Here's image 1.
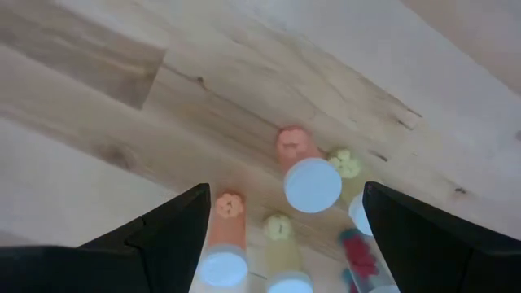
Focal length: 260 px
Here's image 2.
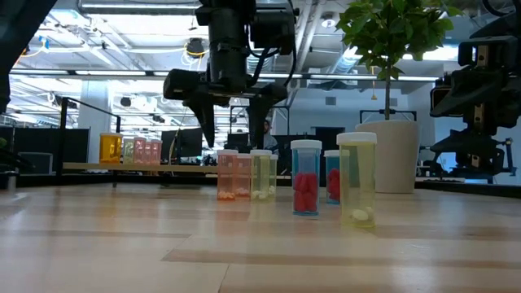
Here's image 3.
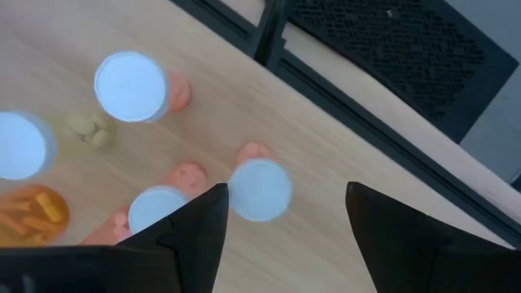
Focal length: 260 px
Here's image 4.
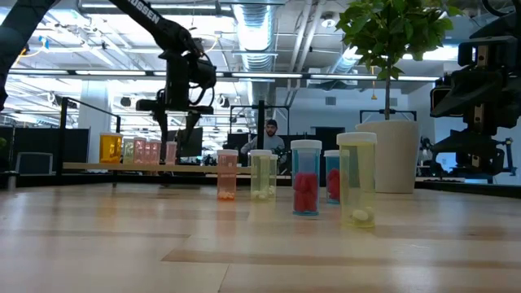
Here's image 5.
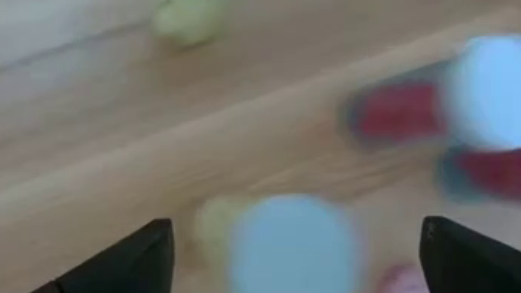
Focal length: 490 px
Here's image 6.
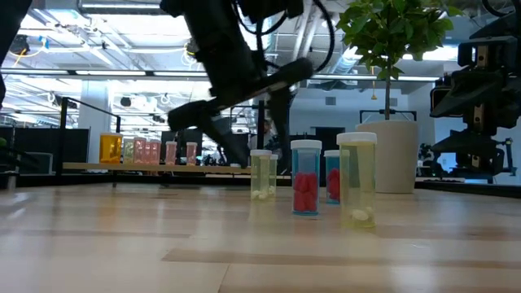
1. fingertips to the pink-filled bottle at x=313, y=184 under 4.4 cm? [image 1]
yes
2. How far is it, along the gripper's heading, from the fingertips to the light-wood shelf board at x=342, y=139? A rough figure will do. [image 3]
7 cm more.
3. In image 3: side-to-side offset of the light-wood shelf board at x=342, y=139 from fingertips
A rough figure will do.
That's 4 cm to the right.
